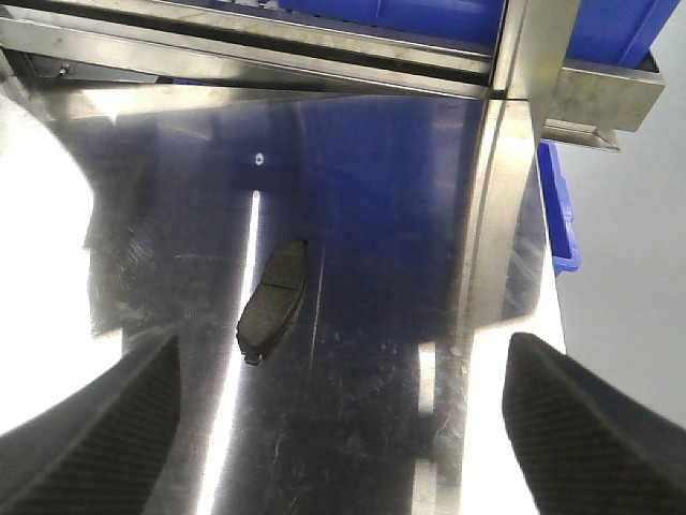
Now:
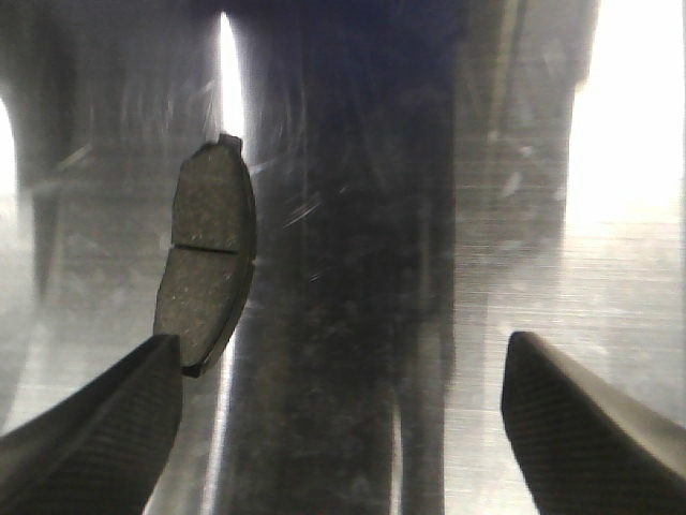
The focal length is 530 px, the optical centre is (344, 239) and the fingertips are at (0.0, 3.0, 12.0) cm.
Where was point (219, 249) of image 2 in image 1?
[286, 286]
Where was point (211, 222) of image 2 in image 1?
[285, 273]
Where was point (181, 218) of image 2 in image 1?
[269, 270]
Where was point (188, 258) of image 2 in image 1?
[268, 289]
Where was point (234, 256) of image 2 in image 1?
[296, 290]
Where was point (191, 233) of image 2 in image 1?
[273, 277]
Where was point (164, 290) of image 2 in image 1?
[250, 304]
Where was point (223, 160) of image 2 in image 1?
[299, 245]
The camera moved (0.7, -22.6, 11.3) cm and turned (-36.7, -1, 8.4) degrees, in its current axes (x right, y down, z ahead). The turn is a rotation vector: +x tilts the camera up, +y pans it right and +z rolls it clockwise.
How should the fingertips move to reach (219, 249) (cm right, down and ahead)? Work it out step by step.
In image 1: (286, 286)
Lens distortion: small
With the camera's turn undone = (286, 286) rotated by (36.7, 1, -8.4) degrees = (267, -76)
Shift in y = -76 − 249 = -325 px
Pixels from centre = -76 − 239 = -315 px
Depth = (focal length × move down − pixels from centre × move ahead) ÷ shift = (530 × (-22.6) − (-315) × 11.3) ÷ (-325) = (-11978 − (-3559.5)) ÷ (-325) = -8418.5 ÷ (-325) = 25.9 cm
Right of the camera = (x − centre x) × depth ÷ focal length = (219 − 344) × 25.9 ÷ 530 = -6.1 cm
Down from the camera = (y − centre y) × depth ÷ focal length = (249 − 239) × 25.9 ÷ 530 = 0.5 cm
From the fingertips = (right, down, depth) − fingertips = (-6.1, 0.5, 25.9) − (0.0, 3.0, 12.0) = (-6.1, -2.5, 13.9) cm
Between the fingers? no
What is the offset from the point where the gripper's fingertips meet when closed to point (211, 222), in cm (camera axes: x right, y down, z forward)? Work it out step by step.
In image 1: (285, 273)
Lens distortion: small
With the camera's turn undone = (285, 273) rotated by (36.7, 1, -8.4) degrees = (263, -93)
Shift in y = -93 − 222 = -315 px
Pixels from centre = -93 − 239 = -332 px
Depth = (focal length × move down − pixels from centre × move ahead) ÷ shift = (530 × (-22.6) − (-332) × 11.3) ÷ (-315) = (-11978 − (-3751.6)) ÷ (-315) = -8226.4 ÷ (-315) = 26.1 cm
Right of the camera = (x − centre x) × depth ÷ focal length = (211 − 344) × 26.1 ÷ 530 = -6.5 cm
Down from the camera = (y − centre y) × depth ÷ focal length = (222 − 239) × 26.1 ÷ 530 = -0.8 cm
From the fingertips = (right, down, depth) − fingertips = (-6.5, -0.8, 26.1) − (0.0, 3.0, 12.0) = (-6.5, -3.8, 14.1) cm
Between the fingers? no
